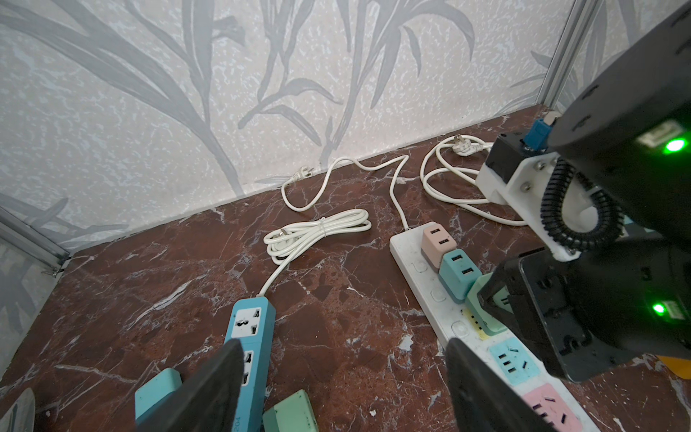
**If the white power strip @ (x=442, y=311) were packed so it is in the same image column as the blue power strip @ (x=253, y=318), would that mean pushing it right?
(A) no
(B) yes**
A

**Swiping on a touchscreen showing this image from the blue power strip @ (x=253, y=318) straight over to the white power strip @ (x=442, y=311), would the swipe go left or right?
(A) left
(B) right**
B

